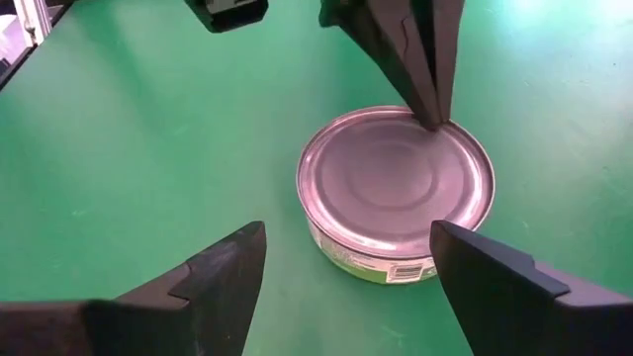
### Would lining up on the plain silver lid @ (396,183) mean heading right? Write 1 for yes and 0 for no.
1

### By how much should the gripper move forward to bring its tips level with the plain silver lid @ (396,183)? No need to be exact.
Something like 3 cm.

